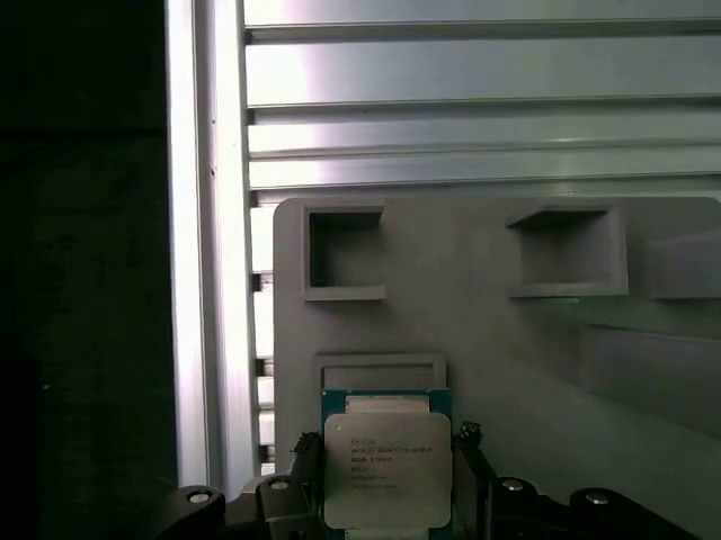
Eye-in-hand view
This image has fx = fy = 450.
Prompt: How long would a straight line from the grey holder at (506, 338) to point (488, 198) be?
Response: Around 6.6 cm.

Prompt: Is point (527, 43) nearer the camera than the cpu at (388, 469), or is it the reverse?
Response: The cpu at (388, 469).

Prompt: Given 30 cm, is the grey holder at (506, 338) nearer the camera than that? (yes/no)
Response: Yes.

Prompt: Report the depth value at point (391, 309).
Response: Around 20.6 cm.

